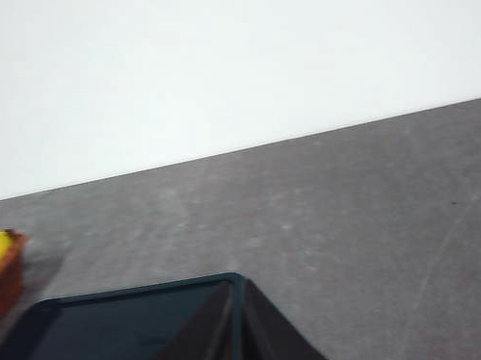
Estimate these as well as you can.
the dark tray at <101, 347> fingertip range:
350 millimetres
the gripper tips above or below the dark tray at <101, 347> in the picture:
above
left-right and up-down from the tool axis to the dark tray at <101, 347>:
left by 129 millimetres, then down by 223 millimetres
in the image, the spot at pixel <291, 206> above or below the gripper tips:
above
